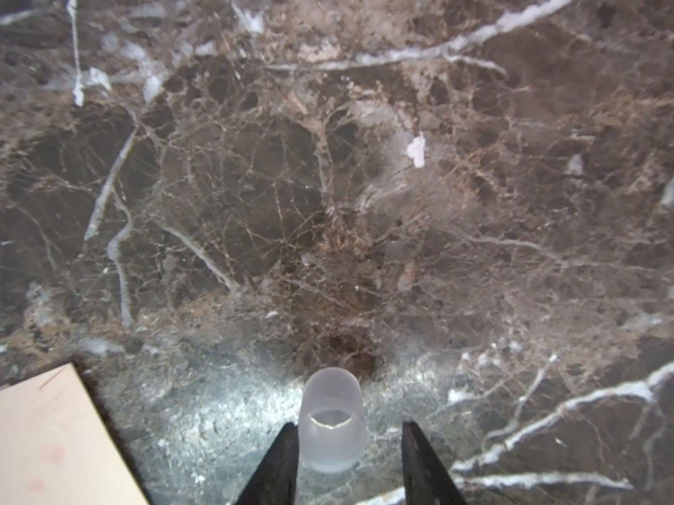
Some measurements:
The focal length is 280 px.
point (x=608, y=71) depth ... 111 mm
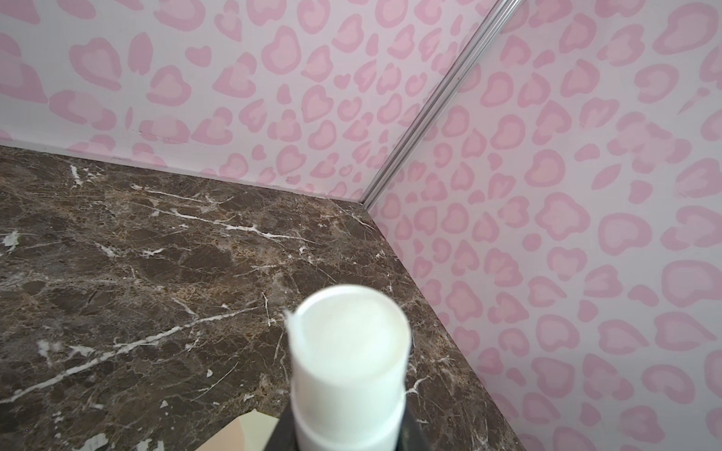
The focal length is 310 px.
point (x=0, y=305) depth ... 269 mm
